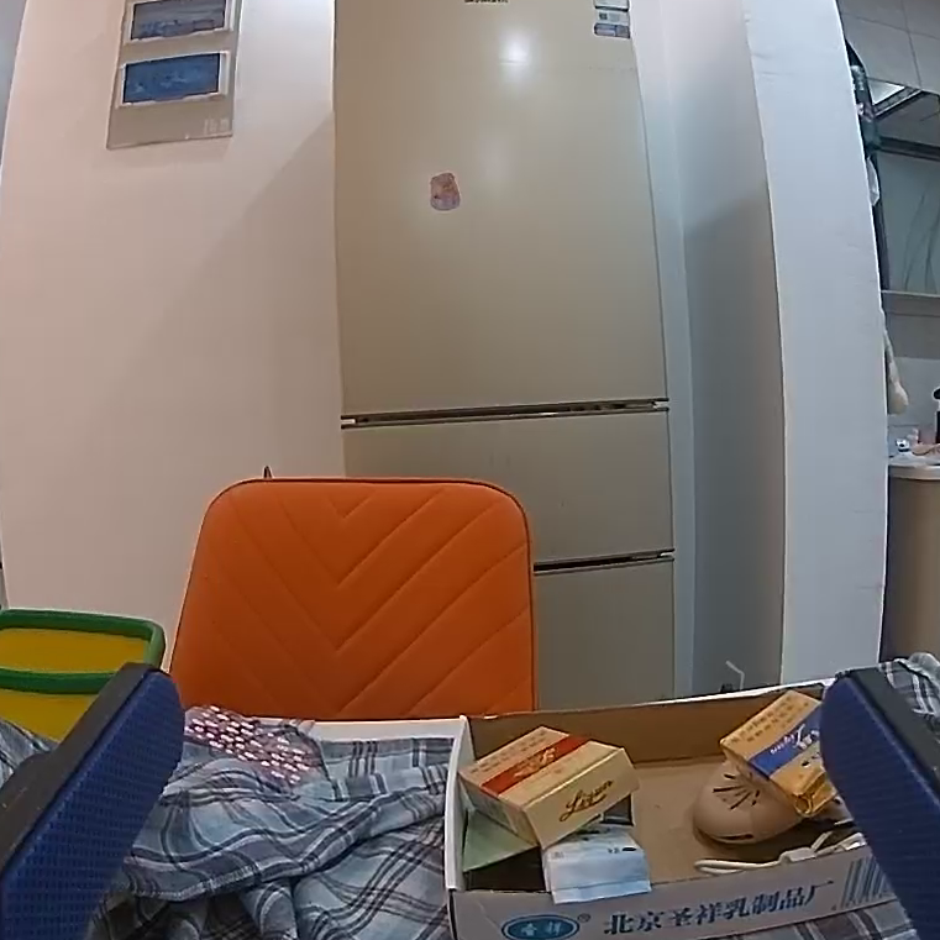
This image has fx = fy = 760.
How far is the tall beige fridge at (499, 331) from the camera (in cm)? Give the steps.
Actual size: about 50.6 cm
Endpoints: (341, 337), (662, 325)
Size in the image = sqrt((662 - 341)^2 + (337 - 325)^2) = 321 px
Distance = focal length * actual size / size in the image = 760 * 50.6 / 321 = 119.8 cm
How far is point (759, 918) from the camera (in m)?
0.27
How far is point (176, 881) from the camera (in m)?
0.26
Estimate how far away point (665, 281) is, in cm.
172.6
